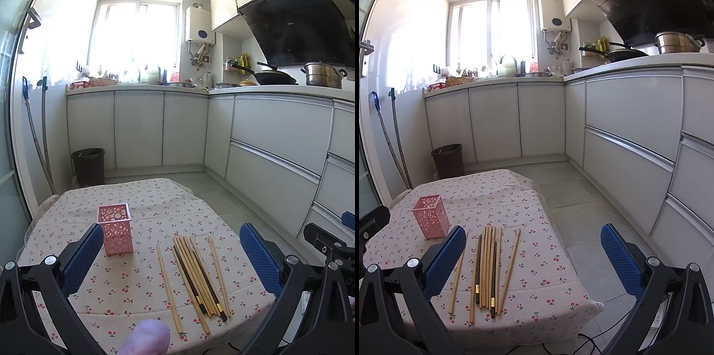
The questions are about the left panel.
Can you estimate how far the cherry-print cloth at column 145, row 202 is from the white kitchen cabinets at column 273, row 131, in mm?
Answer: 725 millimeters
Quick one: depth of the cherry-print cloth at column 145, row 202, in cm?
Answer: 58.4 centimeters
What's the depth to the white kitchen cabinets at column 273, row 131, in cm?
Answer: 75.9 centimeters
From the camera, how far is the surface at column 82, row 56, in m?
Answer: 1.199 meters
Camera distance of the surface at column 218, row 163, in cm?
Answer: 136.5 centimeters
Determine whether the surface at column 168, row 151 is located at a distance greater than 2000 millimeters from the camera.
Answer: no
